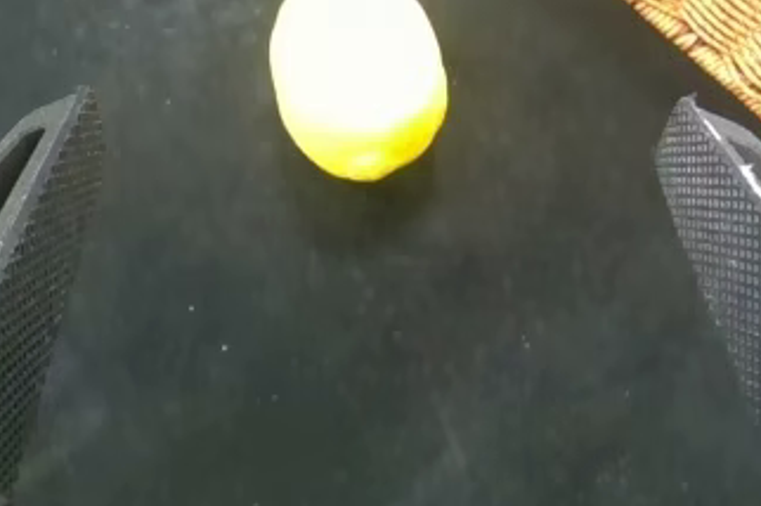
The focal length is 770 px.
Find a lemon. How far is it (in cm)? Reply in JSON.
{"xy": [358, 65], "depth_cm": 26.2}
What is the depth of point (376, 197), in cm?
29.8
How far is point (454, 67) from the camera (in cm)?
32.1
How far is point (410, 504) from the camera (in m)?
0.255
